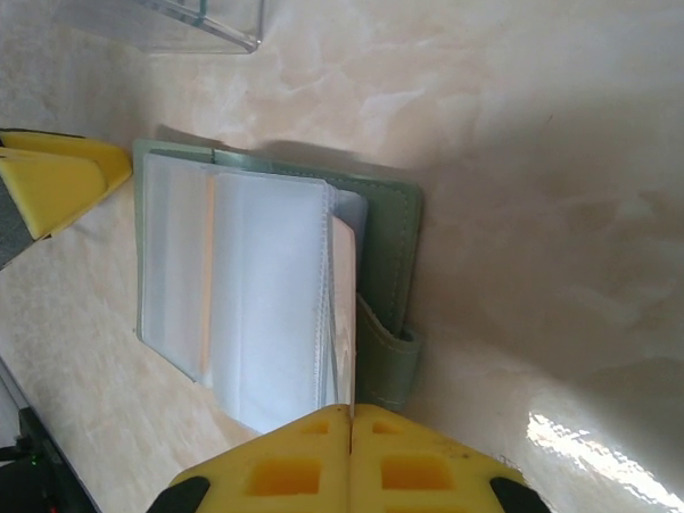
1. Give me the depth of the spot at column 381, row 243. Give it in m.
I'd say 0.130 m.
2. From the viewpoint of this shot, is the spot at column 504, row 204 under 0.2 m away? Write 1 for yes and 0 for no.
1
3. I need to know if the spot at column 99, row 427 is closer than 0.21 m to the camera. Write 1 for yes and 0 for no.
0
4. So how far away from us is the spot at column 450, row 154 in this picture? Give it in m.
I'd say 0.115 m.
